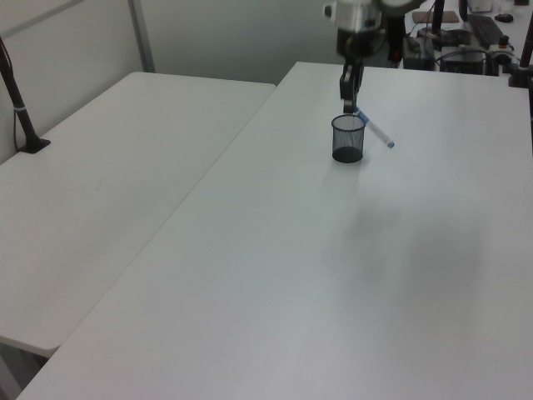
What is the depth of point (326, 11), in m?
1.032
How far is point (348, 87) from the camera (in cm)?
101.5
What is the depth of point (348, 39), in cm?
98.3
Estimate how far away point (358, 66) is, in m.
1.026
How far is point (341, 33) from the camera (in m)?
0.991
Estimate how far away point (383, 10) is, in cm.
85.6
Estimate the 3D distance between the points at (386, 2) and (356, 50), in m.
0.161
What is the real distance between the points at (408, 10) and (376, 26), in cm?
13.3
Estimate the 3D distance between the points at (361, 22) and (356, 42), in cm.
3.9
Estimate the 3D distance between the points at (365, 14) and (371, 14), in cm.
1.4
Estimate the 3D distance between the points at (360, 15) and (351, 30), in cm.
3.8
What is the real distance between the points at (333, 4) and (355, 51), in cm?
10.1
